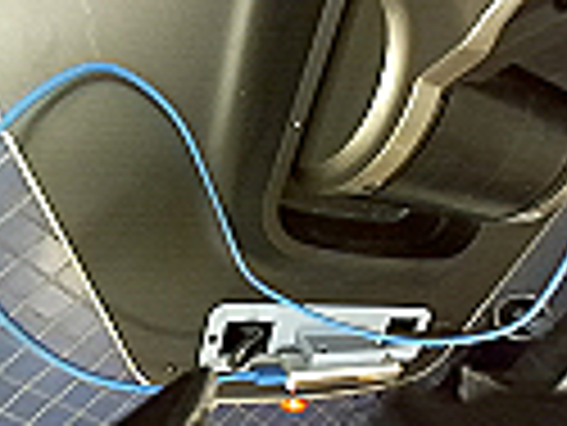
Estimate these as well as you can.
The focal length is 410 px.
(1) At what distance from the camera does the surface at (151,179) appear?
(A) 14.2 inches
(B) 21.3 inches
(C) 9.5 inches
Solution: (C) 9.5 inches
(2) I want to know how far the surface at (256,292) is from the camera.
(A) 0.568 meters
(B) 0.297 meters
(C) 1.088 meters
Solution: (B) 0.297 meters
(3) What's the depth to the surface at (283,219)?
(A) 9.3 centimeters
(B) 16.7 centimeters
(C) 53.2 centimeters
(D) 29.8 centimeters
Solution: (D) 29.8 centimeters
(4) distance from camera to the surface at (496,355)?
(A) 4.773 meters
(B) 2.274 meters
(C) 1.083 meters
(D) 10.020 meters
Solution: (C) 1.083 meters
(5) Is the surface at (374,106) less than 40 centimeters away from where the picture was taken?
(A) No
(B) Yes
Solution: (B) Yes
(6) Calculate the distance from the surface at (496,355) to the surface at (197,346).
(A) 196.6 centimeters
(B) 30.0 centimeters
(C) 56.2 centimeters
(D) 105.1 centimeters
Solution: (D) 105.1 centimeters
